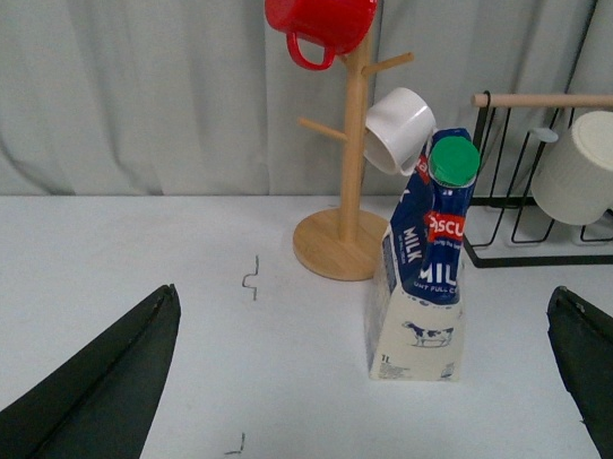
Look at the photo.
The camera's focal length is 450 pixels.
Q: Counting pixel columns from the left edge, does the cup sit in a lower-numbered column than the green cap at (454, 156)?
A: yes
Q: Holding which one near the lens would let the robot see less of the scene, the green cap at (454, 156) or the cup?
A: the cup
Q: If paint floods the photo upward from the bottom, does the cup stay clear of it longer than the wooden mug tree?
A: yes
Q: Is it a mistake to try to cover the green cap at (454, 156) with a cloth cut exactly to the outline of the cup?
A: no
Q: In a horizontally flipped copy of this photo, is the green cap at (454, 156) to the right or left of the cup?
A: left
